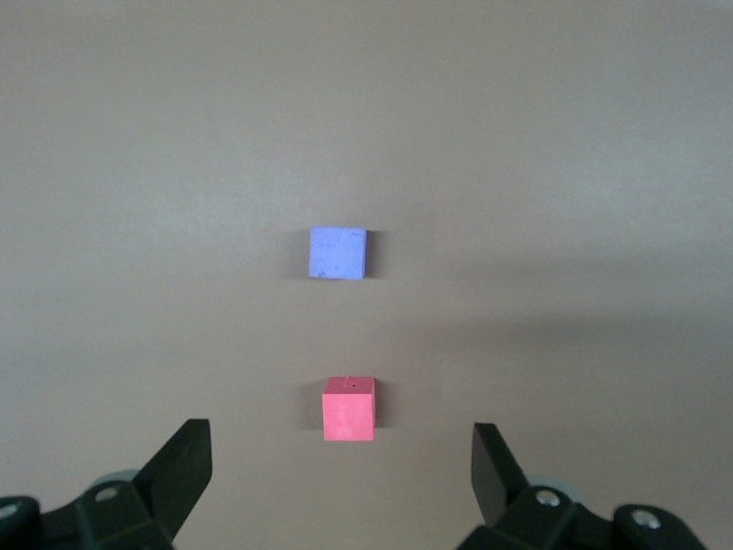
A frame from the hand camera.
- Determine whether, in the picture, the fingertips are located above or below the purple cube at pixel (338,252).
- Below.
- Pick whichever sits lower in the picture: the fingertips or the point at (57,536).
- The point at (57,536).
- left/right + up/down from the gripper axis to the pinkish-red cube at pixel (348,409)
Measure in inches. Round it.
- Left by 1 in, then down by 5 in.
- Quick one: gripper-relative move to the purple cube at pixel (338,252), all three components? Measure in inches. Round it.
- Left by 1 in, then up by 2 in, then forward by 14 in.
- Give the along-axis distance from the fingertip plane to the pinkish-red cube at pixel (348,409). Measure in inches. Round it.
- 14 in.
